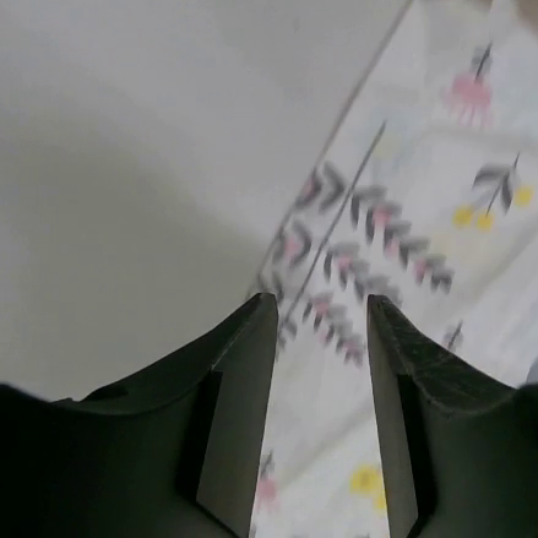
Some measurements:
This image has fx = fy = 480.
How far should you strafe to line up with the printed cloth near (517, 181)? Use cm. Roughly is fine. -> Right: 8 cm.
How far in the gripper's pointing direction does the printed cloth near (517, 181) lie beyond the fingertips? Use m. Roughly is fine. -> ~0.07 m.
